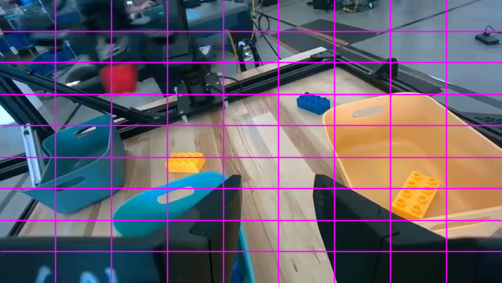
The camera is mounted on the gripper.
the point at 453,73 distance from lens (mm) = 2160
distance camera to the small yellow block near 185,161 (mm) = 446
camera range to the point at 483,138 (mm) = 256
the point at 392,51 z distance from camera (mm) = 2789
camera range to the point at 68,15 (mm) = 310
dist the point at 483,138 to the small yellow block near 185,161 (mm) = 406
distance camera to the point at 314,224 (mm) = 314
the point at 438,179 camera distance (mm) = 319
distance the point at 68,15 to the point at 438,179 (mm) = 509
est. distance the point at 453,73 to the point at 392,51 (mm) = 777
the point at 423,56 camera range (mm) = 2530
